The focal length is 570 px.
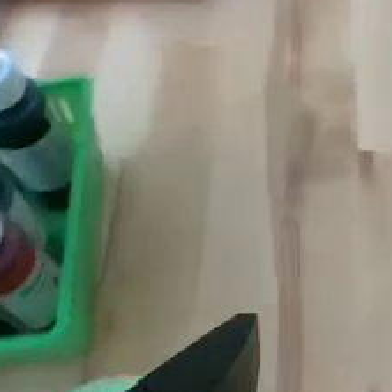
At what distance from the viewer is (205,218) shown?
1.093ft

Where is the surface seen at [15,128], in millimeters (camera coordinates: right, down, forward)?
(-83, -31, 296)

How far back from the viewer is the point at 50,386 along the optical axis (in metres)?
0.298

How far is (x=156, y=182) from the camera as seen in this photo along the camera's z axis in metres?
0.354

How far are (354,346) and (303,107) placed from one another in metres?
0.161

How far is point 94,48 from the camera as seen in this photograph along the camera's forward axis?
431 mm

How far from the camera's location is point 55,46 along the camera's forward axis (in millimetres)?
440

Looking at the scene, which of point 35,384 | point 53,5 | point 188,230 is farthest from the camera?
point 53,5

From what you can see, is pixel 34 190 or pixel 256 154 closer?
pixel 34 190

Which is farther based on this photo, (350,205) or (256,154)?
(256,154)

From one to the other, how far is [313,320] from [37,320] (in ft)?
0.429

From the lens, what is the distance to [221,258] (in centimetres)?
31.6

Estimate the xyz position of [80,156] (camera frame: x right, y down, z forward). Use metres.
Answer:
(-0.056, -0.019, 0.307)

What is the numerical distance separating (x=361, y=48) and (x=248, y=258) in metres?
0.172

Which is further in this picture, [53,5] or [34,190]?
[53,5]

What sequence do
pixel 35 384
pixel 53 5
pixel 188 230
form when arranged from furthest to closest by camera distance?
pixel 53 5 → pixel 188 230 → pixel 35 384

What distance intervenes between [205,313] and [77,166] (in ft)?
0.322

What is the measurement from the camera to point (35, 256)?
27.2 centimetres

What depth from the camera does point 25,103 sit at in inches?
11.62

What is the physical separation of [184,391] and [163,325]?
234mm

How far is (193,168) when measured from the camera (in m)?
0.355

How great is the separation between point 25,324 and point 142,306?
0.060 meters

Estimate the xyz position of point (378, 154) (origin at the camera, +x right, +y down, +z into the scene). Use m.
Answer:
(0.109, -0.025, 0.331)
